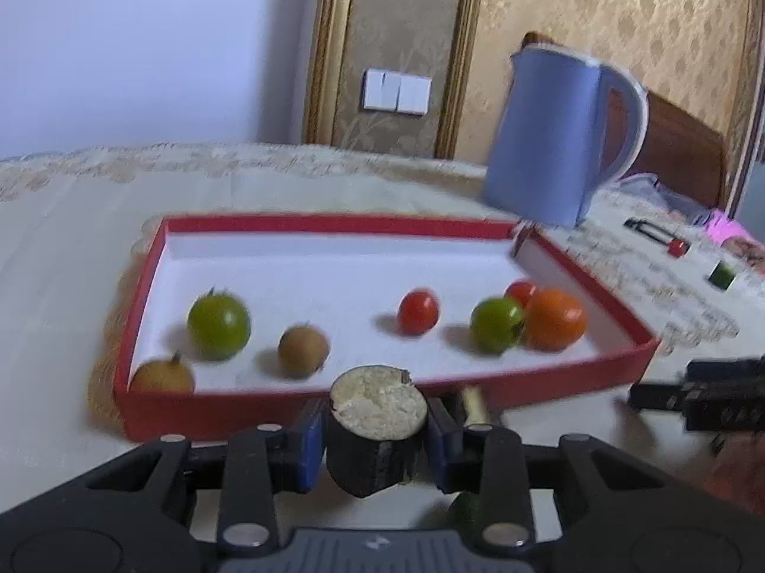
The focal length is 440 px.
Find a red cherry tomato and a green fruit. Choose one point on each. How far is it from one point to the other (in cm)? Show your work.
Red cherry tomato: at (417, 315), depth ≈ 26.7 cm
Green fruit: at (218, 320), depth ≈ 21.5 cm
Offset across the image ≈ 10.4 cm
Depth offset = 26.7 - 21.5 = 5.2 cm
Straight-line distance = sqrt(offset across the image^2 + depth offset^2) = sqrt(10.4^2 + 5.2^2) = 11.6 cm
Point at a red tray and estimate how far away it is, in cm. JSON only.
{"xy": [334, 272], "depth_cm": 32.9}
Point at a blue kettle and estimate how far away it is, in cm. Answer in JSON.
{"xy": [545, 173], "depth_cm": 51.4}
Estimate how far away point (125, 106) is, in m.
0.764
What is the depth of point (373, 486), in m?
0.134
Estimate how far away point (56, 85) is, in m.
0.661
